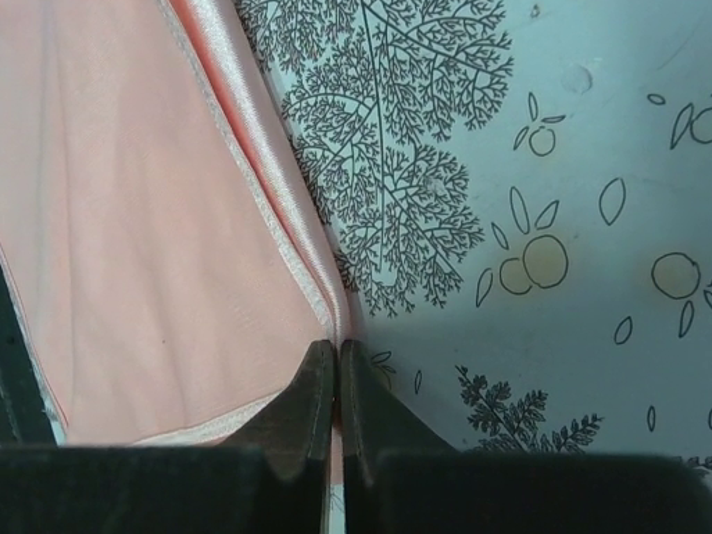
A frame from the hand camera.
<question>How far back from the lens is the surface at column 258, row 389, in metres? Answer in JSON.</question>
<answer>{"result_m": 0.181}</answer>
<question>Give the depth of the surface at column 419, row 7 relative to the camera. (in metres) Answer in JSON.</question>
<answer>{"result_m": 0.121}</answer>
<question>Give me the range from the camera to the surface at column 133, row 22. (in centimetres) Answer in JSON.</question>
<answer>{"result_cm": 18.2}</answer>
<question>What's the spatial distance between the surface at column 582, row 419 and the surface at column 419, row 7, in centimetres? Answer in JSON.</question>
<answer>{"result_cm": 9.6}</answer>
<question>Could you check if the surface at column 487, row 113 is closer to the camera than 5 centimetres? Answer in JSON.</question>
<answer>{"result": false}</answer>
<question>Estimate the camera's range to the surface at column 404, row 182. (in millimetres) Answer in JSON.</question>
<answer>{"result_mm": 133}</answer>
